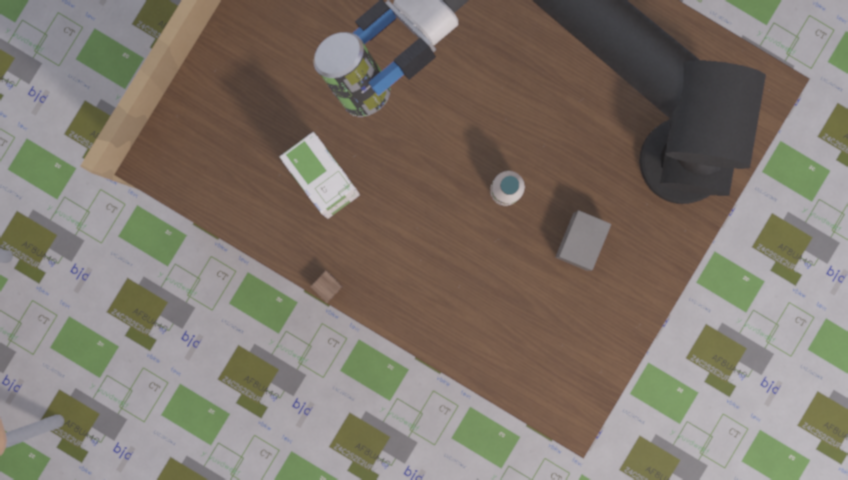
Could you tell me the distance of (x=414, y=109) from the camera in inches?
90.19

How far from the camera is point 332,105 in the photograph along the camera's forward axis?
7.514 ft

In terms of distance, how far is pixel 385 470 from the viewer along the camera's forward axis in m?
3.047

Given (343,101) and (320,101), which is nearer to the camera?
(343,101)

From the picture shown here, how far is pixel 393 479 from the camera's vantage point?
3.046 meters

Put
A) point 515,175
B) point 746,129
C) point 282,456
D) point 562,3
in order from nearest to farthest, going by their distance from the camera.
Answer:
point 746,129, point 562,3, point 515,175, point 282,456

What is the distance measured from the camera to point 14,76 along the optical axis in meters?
3.073

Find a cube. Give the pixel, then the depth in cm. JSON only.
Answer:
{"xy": [326, 286], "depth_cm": 224.3}

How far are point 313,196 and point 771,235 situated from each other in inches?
52.79

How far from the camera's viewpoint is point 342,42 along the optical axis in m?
1.898

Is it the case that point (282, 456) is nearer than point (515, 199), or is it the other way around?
point (515, 199)

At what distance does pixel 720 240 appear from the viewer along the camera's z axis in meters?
3.068

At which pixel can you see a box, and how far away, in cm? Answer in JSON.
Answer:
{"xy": [319, 175], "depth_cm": 211.4}

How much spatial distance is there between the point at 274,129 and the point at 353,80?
42.6 centimetres

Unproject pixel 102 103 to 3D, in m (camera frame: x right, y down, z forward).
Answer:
(-0.713, -0.303, 3.072)

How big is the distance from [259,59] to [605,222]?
0.629 metres

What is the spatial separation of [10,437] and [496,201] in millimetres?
1082

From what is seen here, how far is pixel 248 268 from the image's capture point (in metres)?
3.061

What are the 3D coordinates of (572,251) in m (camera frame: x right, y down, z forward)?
(0.237, 0.018, 2.214)
